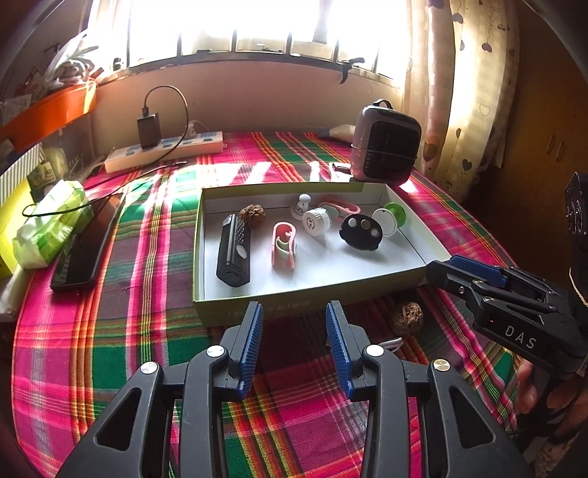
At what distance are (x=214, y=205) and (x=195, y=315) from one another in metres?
0.133

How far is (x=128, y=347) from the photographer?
131 mm

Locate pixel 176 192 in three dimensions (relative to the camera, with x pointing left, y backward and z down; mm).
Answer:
(166, -282, -81)

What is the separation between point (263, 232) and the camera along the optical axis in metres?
0.240

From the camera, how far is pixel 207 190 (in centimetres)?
23.2

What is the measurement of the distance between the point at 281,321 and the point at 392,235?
0.587 ft

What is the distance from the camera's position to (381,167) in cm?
33.5

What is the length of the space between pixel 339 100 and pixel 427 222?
0.464m

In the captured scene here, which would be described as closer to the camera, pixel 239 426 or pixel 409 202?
pixel 239 426

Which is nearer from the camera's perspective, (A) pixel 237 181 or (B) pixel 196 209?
(B) pixel 196 209

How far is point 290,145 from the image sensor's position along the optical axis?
0.470 meters

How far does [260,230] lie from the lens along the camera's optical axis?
0.242 m

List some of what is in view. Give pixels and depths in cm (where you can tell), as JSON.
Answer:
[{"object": "black phone", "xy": [86, 245]}, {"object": "grey mesh-fronted heater", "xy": [386, 147]}, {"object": "brown wrinkled walnut", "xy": [406, 317], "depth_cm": 15.7}, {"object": "shallow green-sided cardboard box", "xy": [294, 300], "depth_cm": 15.5}, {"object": "white power strip", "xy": [197, 146], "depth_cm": 37.0}]

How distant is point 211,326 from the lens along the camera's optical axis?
156mm

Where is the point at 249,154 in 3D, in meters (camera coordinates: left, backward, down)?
(0.085, -0.402, -0.181)

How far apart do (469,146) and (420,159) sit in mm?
437

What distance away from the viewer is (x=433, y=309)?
193 millimetres

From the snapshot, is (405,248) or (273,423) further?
(405,248)
